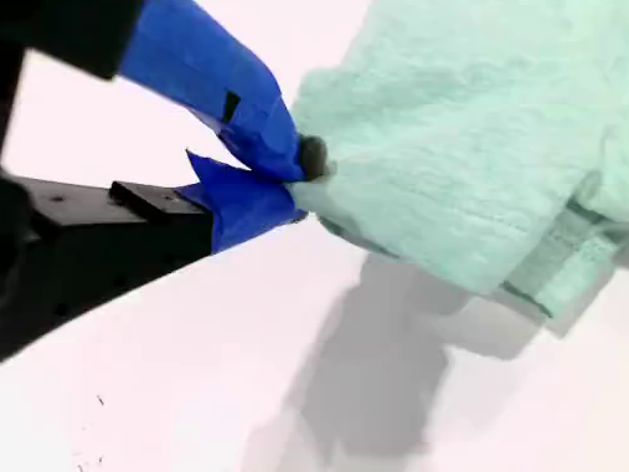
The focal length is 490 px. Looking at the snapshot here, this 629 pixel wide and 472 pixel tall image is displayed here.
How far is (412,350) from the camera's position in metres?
0.130

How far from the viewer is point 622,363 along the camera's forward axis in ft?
0.326

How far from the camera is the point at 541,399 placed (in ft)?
0.354

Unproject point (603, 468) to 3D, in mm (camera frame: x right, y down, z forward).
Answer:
(59, 48, 98)

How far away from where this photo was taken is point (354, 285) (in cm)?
14.6

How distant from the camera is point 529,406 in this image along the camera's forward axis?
4.30 inches

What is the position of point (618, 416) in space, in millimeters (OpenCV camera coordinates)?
(62, 37, 98)

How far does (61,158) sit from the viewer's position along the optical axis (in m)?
0.304

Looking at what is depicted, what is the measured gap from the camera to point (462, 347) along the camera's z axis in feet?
0.399

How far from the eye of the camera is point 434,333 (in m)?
0.127

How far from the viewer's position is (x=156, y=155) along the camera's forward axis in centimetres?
22.4
